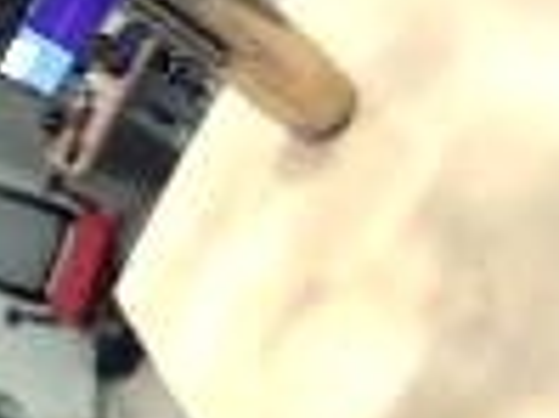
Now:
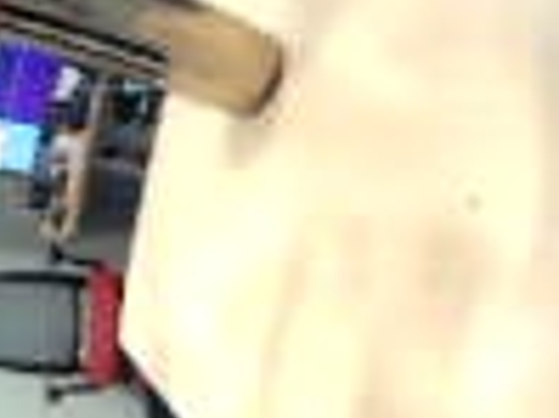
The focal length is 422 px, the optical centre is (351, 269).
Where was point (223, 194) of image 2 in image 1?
[262, 201]
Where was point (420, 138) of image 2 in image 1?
[456, 222]
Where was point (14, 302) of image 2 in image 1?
[0, 217]
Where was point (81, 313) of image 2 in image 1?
[63, 246]
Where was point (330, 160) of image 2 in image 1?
[374, 210]
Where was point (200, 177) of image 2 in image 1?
[244, 177]
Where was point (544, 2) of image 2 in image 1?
out of view
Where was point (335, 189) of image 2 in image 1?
[373, 236]
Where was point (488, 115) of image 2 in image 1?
[515, 225]
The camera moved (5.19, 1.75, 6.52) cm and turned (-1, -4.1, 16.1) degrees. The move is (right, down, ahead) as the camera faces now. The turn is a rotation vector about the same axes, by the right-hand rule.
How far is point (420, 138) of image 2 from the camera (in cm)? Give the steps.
Match in image 1: (456, 222)
Lens distortion: small
With the camera's turn undone = (456, 222) rotated by (1, 4.1, -16.1) degrees = (470, 181)
Parallax in x = 470 - 420 = 50 px
Pixels from centre = 470 - 351 = 119 px
Depth = (focal length * move right - pixels from centre * move ahead) / parallax = (422 * 5.19 - 119 * 6.52) / 50 = (2190.18 - 775.88) / 50 = 1414.3 / 50 = 28.3 cm
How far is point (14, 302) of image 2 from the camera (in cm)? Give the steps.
Match in image 1: (0, 217)
Lens distortion: too large to triangulate
Depth: about 152.5 cm
